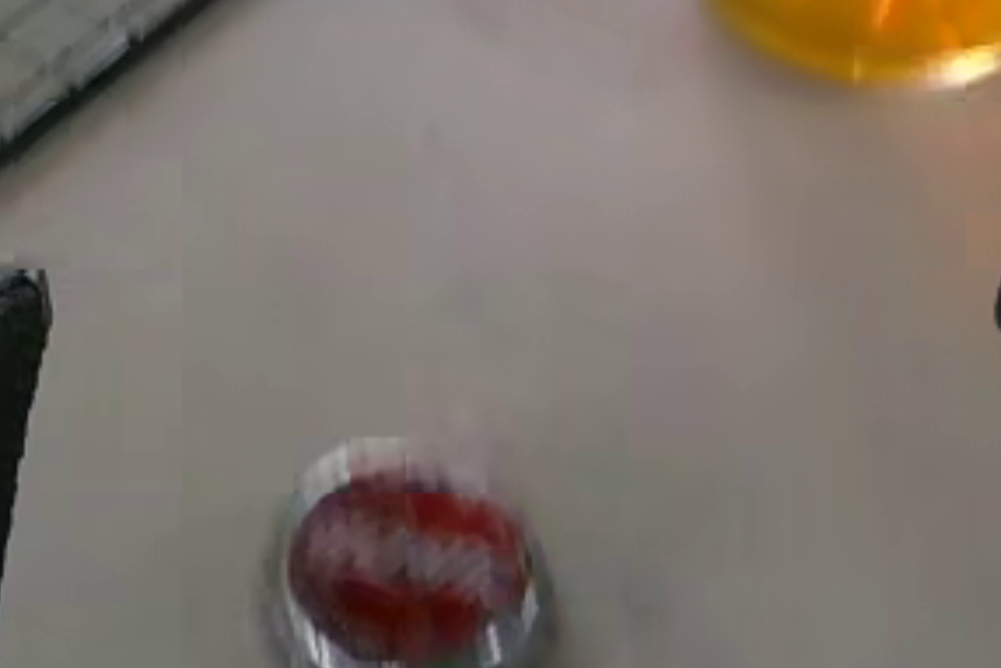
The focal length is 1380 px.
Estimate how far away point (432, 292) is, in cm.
15.5
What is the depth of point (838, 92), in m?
0.180
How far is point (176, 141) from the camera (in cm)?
17.1
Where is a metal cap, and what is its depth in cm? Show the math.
Location: (411, 599)
Endpoints: (280, 535), (543, 650)
Size in the image = √((543 − 280)² + (650 − 535)²) = 287 px
True size ≈ 2.7 cm
Depth = focal length × true size / size in the image = 1380 × 2.7 / 287 = 13.0 cm
